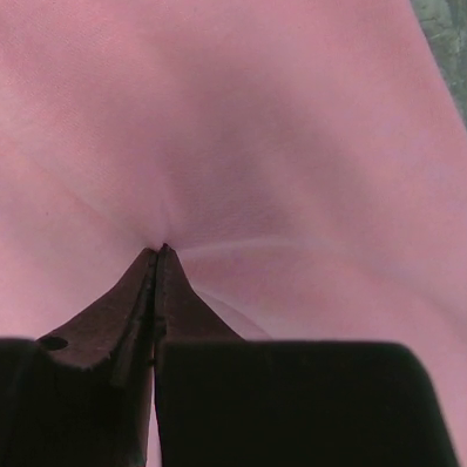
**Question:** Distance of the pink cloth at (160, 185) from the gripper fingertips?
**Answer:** 1.0in, roughly.

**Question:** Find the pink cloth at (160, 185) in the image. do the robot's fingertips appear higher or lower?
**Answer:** The robot's fingertips are lower in the image.

